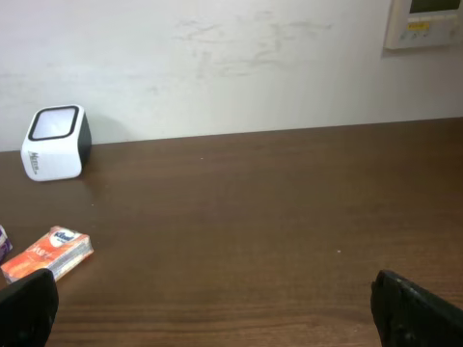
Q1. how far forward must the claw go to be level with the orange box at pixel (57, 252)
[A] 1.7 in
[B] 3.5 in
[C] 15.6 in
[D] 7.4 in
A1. D

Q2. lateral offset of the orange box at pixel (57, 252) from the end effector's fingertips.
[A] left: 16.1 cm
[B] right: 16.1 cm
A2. A

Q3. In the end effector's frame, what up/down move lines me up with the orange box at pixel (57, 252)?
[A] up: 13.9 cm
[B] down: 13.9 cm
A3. B

